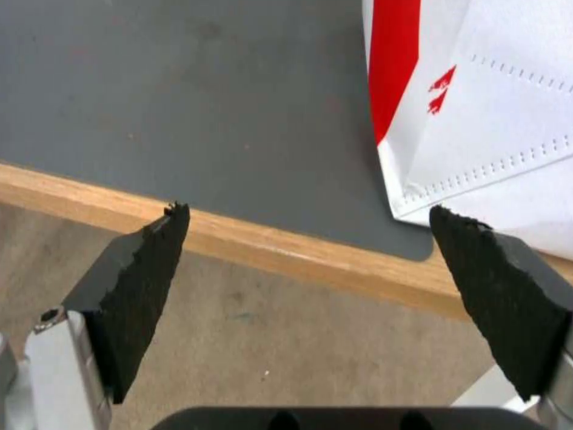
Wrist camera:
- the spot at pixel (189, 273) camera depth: 40 inches
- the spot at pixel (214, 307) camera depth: 38 inches
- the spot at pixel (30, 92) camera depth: 11 inches
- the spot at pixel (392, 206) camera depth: 9 inches
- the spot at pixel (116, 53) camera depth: 13 inches
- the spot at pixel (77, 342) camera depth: 3 inches
